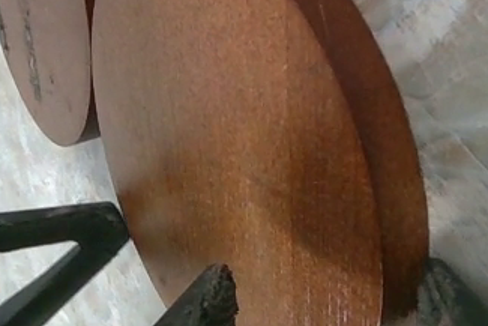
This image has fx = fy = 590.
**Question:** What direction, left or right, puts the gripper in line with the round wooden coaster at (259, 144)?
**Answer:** My answer: left.

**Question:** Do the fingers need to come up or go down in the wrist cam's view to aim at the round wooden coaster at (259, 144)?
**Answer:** The gripper should go up.

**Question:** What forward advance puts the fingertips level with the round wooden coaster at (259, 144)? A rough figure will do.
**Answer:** Still 2 centimetres.

